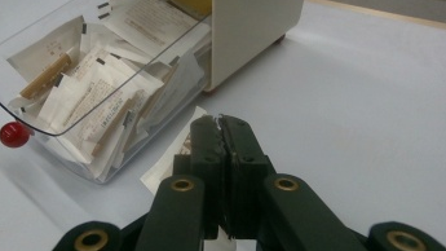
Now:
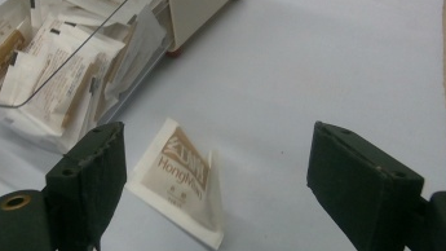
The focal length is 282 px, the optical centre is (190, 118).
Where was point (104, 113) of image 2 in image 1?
[132, 145]
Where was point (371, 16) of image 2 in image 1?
[415, 80]
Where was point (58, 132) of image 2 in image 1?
[88, 159]
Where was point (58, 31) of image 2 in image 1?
[104, 62]
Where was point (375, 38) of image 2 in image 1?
[417, 105]
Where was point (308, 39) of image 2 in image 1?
[345, 96]
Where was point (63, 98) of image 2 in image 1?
[98, 128]
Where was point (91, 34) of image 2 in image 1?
[133, 69]
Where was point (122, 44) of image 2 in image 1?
[161, 83]
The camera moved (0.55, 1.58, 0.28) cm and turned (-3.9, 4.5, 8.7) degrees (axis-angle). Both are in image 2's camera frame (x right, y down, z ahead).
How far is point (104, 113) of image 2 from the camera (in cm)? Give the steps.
Match in image 1: (132, 145)
Lens distortion: small
Without the rotation = (132, 145) rotated by (3.9, -4.5, -8.7) degrees = (112, 136)
Disparity in y = 136 - 113 = 23 px
Pixels from centre = 136 - 118 = 18 px
Depth = (focal length * move down - pixels from centre * move ahead) / disparity = (282 * 1.58 - 18 * 0.28) / 23 = (445.56 - 5.04) / 23 = 440.52 / 23 = 19.2 cm
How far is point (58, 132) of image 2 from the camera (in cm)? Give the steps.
Match in image 1: (88, 159)
Lens distortion: small
Without the rotation = (88, 159) rotated by (3.9, -4.5, -8.7) degrees = (70, 158)
Disparity in y = 158 - 132 = 26 px
Pixels from centre = 158 - 118 = 40 px
Depth = (focal length * move down - pixels from centre * move ahead) / disparity = (282 * 1.58 - 40 * 0.28) / 26 = (445.56 - 11.2) / 26 = 434.36 / 26 = 16.7 cm
